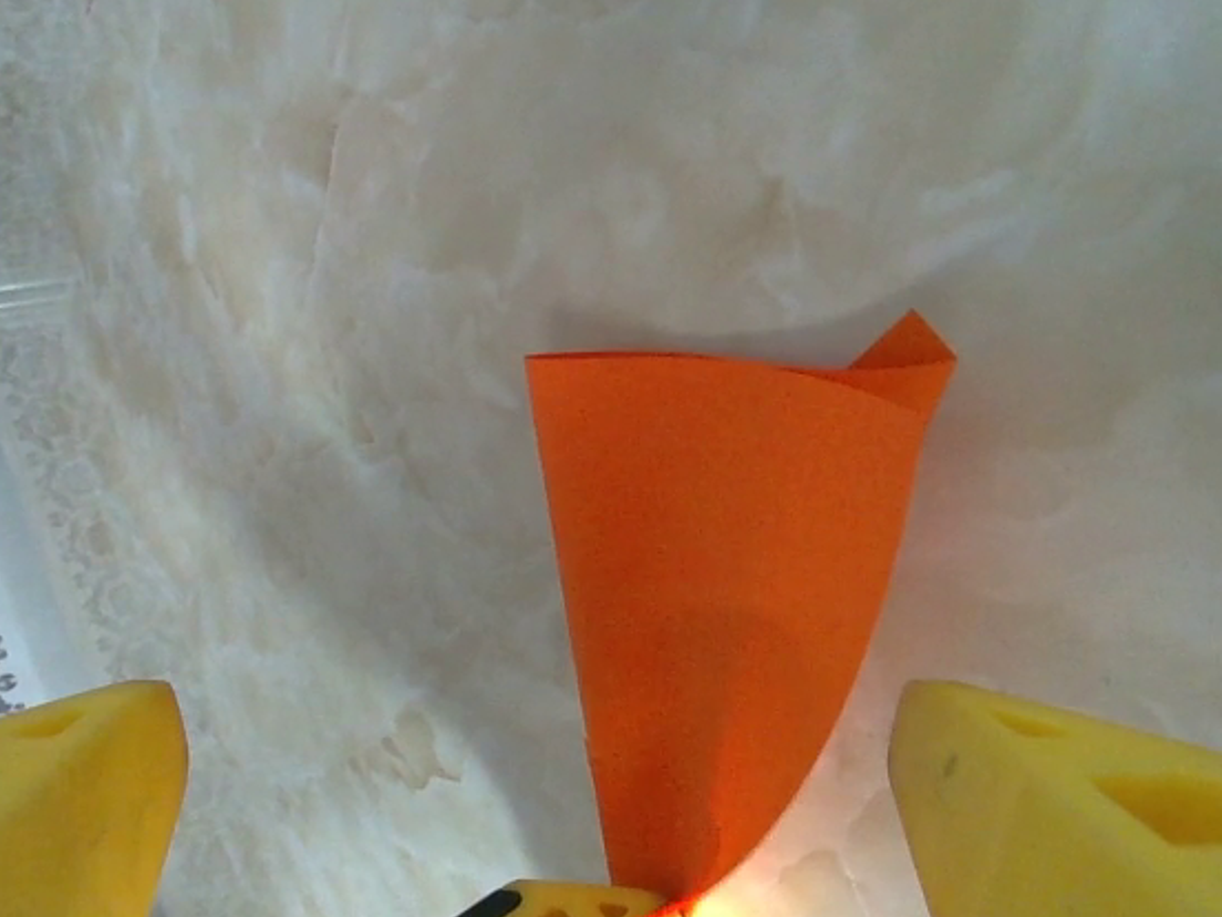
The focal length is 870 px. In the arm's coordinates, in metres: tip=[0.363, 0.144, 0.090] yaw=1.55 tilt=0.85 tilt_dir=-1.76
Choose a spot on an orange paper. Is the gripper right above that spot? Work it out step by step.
Orange paper: at (727, 492)
Where the gripper would land: (885, 513)
Error right in the image ≈ -0.028 m
Error up in the image ≈ -0.005 m (measured in the arm's xy plane; from this camera angle, the point appears above the landing spot)
Image right, in the arm's axes = (cos(yaw), sin(yaw)) = (cos(1.55), sin(1.55)) = (0.021, 1.000)
Image up, in the arm's axes = (-sin(yaw), cos(yaw)) = (-1.000, 0.021)
Move = error right × image right + error up × image up = -0.028 × (0.021, 1.000) + (-0.005) × (-1.000, 0.021) = (0.004, -0.028) m
Target = tip + move = (0.363, 0.144) + (0.004, -0.028) = (0.367, 0.116) m
Distance to move = √(0.004² + (-0.028)²) = 0.028 m
Lined up (within 0.02 m)? 0.028 ≥ 0.02, so no
